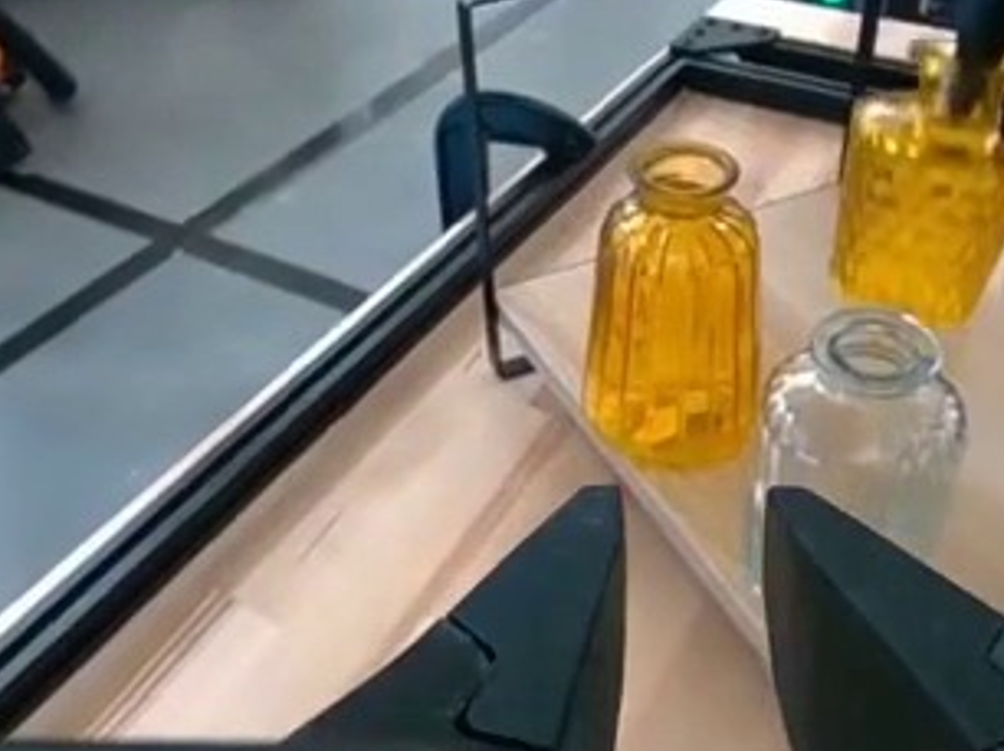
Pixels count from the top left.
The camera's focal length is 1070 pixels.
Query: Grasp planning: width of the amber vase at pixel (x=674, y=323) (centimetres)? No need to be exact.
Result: 6
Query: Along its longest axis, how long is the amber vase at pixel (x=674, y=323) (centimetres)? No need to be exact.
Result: 12
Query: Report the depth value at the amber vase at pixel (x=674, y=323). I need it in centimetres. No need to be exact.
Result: 36
